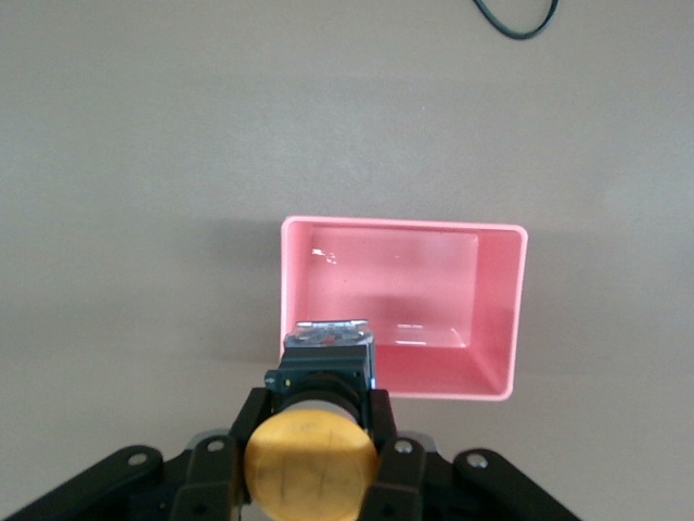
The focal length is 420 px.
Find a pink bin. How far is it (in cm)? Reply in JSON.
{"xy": [493, 315], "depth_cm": 28.4}
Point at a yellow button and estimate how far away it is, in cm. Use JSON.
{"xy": [311, 461], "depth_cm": 11.2}
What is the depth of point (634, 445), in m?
0.339
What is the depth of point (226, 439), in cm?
12.1
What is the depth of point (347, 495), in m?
0.113
